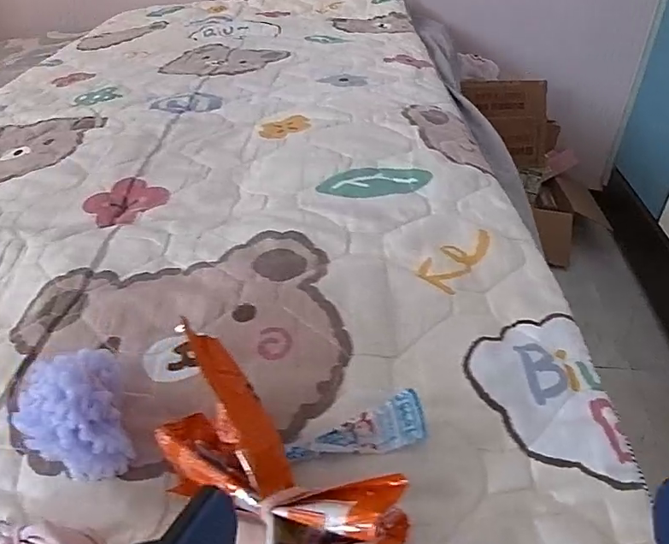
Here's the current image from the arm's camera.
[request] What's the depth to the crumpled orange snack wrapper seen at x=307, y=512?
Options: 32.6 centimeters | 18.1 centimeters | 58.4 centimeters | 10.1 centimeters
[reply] 18.1 centimeters
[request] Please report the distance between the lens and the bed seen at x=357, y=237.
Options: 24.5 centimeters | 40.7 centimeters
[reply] 40.7 centimeters
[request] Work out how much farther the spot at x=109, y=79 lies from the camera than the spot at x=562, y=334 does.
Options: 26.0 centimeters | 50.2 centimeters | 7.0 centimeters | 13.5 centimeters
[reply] 50.2 centimeters
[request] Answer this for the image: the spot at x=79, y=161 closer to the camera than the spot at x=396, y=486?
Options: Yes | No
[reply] No
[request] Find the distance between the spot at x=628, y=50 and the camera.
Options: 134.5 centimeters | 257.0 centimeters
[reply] 134.5 centimeters
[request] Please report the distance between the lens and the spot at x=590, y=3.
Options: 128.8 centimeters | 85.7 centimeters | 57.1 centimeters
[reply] 128.8 centimeters
